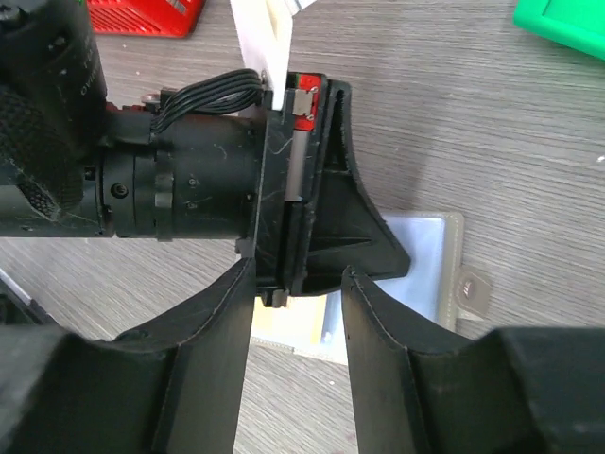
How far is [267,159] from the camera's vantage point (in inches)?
5.37

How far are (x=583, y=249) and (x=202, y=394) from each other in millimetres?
206

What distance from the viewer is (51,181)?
0.111m

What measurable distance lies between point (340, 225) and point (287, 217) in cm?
3.7

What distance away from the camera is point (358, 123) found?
0.270 m

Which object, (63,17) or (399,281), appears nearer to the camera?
(63,17)

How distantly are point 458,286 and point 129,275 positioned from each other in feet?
0.957

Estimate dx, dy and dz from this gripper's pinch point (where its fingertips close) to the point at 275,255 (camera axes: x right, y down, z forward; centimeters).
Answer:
(-0.9, -0.6, 0.3)

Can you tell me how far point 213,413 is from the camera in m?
0.081

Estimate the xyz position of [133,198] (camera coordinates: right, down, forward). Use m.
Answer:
(-0.063, -0.011, 0.137)

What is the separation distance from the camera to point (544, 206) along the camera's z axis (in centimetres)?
20.4

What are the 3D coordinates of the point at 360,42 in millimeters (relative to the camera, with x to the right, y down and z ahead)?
(44, -142, 283)

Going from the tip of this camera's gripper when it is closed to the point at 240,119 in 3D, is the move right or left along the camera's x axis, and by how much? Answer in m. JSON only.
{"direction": "left", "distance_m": 0.024}

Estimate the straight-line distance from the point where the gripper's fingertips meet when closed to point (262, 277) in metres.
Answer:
0.015

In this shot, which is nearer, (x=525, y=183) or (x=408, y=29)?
(x=525, y=183)

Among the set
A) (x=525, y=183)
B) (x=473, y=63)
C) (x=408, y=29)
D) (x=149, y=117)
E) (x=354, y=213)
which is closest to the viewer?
(x=149, y=117)

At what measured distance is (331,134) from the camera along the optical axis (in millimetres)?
160

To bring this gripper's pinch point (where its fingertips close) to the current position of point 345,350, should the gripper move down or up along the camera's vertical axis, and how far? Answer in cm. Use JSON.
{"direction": "down", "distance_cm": 6.1}

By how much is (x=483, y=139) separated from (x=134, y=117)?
196 millimetres

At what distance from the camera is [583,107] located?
0.205 metres

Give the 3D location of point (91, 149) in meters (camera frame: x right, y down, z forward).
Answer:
(-0.073, -0.026, 0.126)

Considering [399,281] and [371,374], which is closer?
[371,374]

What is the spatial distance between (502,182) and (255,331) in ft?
0.635

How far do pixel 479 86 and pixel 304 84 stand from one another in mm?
154

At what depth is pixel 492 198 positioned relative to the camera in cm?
21.8

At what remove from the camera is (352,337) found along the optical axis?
114 millimetres

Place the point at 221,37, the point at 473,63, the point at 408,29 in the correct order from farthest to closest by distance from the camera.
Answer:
1. the point at 221,37
2. the point at 408,29
3. the point at 473,63
